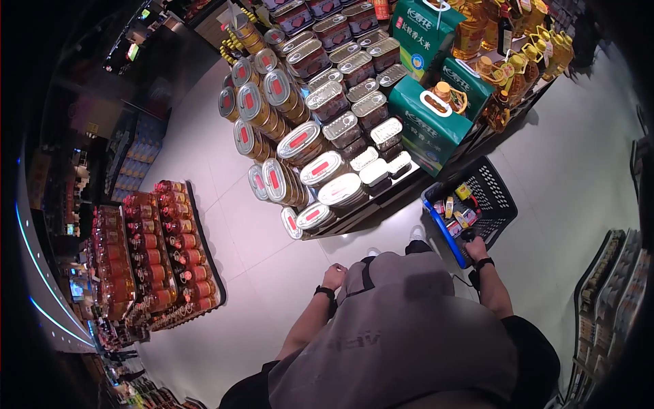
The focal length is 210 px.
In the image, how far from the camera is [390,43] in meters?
0.45

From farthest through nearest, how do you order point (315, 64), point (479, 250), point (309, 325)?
1. point (479, 250)
2. point (315, 64)
3. point (309, 325)

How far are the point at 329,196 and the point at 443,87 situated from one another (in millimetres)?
479

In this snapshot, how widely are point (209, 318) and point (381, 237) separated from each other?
6.761ft

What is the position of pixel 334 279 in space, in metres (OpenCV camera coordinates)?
(-0.009, 0.242, 0.624)

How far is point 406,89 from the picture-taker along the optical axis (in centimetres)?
50.9

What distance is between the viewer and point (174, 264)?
143.8cm

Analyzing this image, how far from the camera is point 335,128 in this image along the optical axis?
54.0 cm

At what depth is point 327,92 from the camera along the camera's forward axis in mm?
464

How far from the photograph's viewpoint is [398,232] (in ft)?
4.58

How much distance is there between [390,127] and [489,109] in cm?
48.0

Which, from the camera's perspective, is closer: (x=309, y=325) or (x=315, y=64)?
(x=309, y=325)

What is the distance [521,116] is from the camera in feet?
3.43

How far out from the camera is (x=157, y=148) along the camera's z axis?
252.9cm

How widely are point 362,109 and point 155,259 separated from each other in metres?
1.95

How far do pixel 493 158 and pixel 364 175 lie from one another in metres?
1.34

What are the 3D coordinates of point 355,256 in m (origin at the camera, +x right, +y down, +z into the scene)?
(0.132, 0.384, 1.447)

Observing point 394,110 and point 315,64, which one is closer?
point 315,64

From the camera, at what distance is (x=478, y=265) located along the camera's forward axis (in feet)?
1.68

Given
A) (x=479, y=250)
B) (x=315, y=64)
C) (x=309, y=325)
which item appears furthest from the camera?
(x=479, y=250)

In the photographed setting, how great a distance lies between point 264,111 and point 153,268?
1.76 m

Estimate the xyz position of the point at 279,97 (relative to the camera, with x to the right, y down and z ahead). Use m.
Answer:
(-0.150, -0.270, 0.477)

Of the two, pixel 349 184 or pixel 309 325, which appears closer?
pixel 309 325
